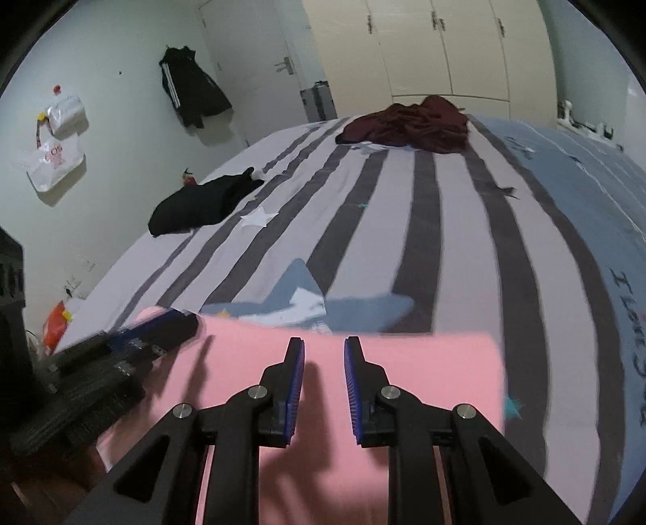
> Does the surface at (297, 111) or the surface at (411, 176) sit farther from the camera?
surface at (297, 111)
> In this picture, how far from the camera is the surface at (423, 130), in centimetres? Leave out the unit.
43.3
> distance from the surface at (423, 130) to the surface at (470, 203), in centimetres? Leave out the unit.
26.5
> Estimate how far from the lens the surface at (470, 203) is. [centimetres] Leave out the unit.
28.3
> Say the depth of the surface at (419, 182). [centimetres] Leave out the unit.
35.1
